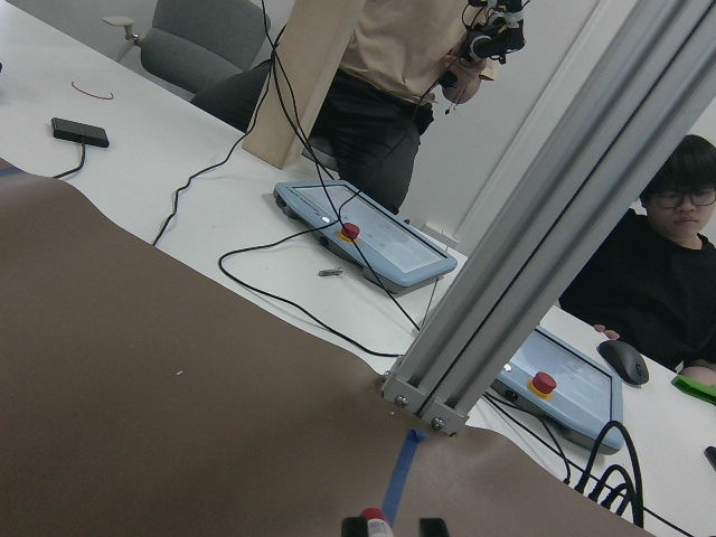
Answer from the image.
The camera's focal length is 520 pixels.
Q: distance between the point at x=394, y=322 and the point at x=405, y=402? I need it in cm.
34.7 cm
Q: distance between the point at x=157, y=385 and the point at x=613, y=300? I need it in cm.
131.3 cm
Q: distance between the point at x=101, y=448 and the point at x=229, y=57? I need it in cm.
218.8 cm
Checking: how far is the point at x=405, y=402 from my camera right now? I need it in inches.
15.6 in
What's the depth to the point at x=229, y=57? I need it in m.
2.183 m
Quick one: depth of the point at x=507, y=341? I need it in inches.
14.3 in
